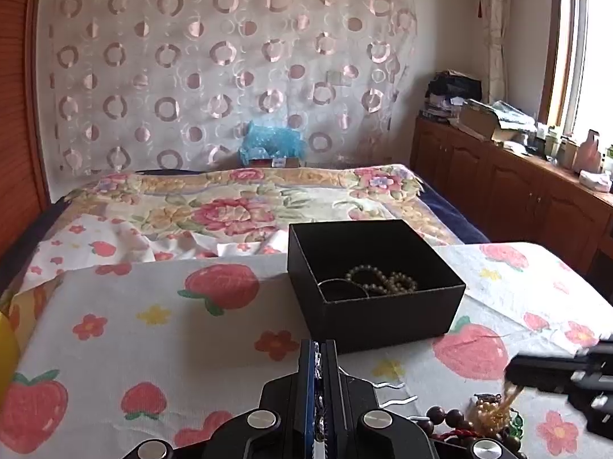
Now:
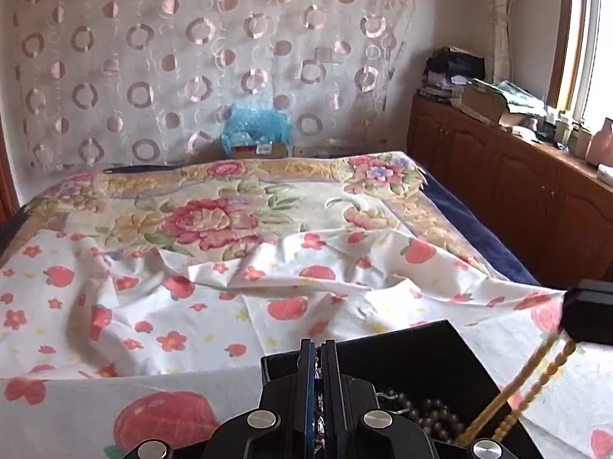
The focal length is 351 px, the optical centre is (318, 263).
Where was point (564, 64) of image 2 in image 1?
[553, 82]
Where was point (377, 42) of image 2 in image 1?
[382, 66]
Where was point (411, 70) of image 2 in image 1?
[414, 92]
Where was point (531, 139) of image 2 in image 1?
[521, 152]
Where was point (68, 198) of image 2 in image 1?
[105, 191]
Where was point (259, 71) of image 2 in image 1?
[275, 92]
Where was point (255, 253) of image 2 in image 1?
[273, 237]
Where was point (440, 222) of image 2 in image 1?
[433, 221]
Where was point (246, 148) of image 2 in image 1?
[262, 161]
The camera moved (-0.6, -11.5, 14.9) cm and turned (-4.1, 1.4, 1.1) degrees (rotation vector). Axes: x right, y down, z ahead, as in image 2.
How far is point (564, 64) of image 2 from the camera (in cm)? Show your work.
In image 1: (553, 82)
Lens distortion: too large to triangulate
Estimated depth ≈ 125.7 cm
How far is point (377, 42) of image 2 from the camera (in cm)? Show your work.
In image 1: (382, 66)
Lens distortion: too large to triangulate
Estimated depth ≈ 167.5 cm
